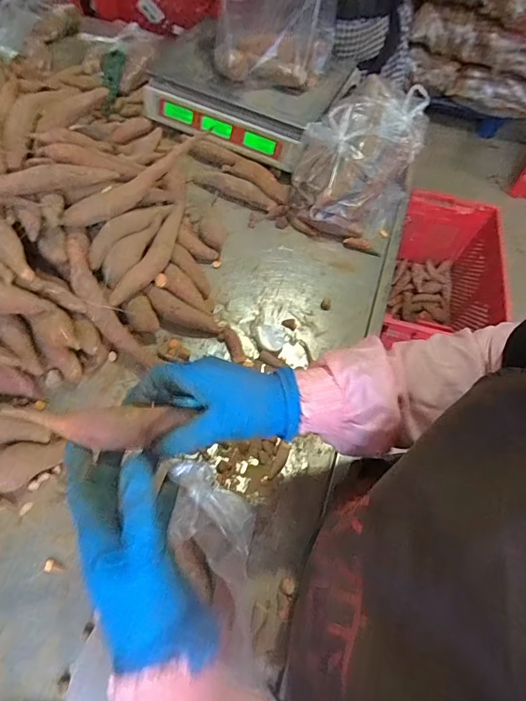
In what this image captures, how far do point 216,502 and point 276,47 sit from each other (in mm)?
809

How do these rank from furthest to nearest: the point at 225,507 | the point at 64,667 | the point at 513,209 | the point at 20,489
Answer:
the point at 513,209, the point at 20,489, the point at 64,667, the point at 225,507

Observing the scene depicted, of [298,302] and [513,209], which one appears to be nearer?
[298,302]

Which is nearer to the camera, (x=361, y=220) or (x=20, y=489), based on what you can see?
(x=20, y=489)

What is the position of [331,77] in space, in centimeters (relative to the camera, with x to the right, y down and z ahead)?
(13.4, -53.9, 81.5)

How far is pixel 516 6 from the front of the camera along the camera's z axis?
1.87 metres

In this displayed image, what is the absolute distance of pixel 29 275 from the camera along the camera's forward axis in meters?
0.51

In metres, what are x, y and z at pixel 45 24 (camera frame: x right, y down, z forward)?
(-0.491, -0.734, 0.884)

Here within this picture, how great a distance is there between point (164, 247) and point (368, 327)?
1.101ft

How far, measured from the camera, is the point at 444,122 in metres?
2.27

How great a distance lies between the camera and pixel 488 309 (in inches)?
67.24

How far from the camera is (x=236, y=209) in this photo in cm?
75.2

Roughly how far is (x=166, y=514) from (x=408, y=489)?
17.4cm

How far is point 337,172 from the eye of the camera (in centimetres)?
69.1

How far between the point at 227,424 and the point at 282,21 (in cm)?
75.4

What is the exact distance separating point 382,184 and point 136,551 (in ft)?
2.26

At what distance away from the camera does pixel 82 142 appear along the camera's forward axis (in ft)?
2.03

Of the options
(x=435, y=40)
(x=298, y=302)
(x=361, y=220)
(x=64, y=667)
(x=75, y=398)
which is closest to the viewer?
(x=64, y=667)

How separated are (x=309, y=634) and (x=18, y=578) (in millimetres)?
322

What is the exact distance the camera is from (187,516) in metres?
0.34

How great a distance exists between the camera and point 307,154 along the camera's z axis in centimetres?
71.3

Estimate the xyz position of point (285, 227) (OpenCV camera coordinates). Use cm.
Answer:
(3.9, -22.0, 74.3)

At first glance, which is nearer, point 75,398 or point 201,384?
point 201,384
